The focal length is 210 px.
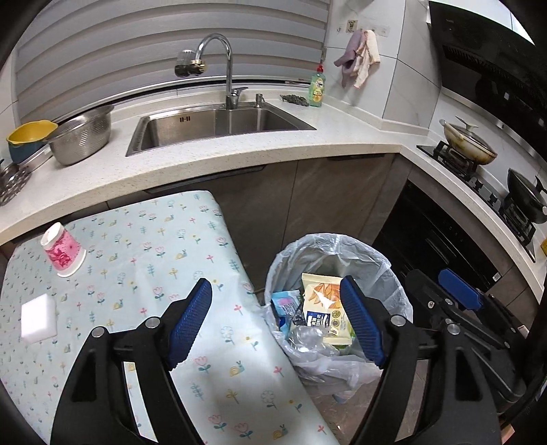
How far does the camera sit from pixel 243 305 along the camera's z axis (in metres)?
0.26

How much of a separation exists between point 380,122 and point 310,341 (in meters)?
0.89

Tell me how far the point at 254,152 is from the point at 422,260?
836 mm

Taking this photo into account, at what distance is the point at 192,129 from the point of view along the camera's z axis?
786 mm

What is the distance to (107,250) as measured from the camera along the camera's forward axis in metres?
0.29

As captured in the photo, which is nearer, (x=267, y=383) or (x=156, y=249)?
(x=267, y=383)

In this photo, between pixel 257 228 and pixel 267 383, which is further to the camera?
pixel 257 228

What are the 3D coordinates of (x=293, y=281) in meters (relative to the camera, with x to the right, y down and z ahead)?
(0.041, 0.122, 0.425)

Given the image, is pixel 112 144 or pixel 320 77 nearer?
pixel 112 144

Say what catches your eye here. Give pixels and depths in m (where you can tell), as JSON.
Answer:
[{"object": "crumpled clear plastic bag", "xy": [308, 339]}, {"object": "white block", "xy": [38, 317]}, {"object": "pink paper cup", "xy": [63, 253]}, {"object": "soap bottle", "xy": [317, 87], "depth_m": 0.847}, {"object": "blue wrapper", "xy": [285, 303], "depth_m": 0.380}, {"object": "orange-and-white snack packet", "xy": [323, 308], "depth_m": 0.361}]

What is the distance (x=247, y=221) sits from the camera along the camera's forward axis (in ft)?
2.06

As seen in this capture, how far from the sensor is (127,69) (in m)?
0.55

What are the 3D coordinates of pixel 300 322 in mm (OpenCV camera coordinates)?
(49, 188, 361)

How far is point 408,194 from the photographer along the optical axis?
76.4cm

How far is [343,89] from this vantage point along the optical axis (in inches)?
34.93

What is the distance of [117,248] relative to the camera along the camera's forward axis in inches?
11.93

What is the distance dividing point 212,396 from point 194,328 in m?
0.17

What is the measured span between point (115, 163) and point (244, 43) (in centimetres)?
79.9
